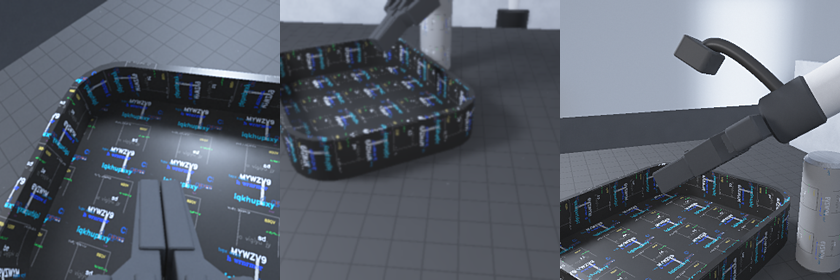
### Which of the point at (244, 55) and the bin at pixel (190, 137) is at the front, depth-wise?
the bin at pixel (190, 137)

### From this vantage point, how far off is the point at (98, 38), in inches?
about 14.2 inches

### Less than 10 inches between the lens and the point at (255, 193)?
yes

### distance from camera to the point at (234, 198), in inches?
about 8.6 inches

